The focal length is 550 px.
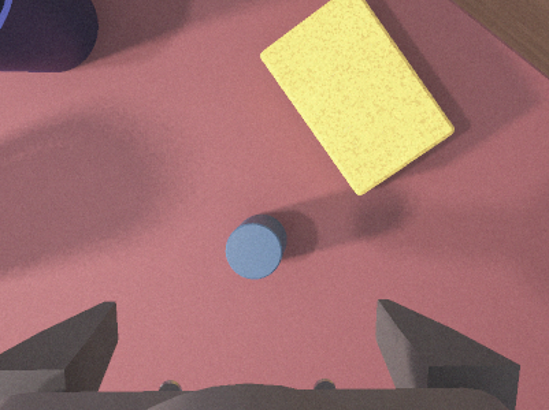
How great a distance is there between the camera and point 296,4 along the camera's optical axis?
1.056 ft

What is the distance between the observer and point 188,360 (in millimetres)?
353

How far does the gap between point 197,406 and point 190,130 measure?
0.877 ft

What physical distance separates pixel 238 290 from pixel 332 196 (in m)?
0.082

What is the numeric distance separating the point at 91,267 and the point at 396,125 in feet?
0.680

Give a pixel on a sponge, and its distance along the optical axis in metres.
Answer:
(356, 90), 0.297 metres

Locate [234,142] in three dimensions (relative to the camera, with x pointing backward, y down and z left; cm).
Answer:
(-33.4, -3.8, 2.4)

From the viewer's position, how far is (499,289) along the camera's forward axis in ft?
1.082

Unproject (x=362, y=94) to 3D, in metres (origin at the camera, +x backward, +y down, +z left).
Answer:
(-0.297, -0.059, -0.047)

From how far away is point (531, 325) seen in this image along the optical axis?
1.085 ft

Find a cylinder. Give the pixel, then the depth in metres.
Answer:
[256,246], 0.300 metres

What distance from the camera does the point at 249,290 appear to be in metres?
0.344

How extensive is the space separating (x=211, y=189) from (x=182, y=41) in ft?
0.297

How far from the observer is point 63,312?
35.7 cm

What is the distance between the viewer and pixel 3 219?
0.354 meters

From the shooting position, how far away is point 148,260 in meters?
0.348
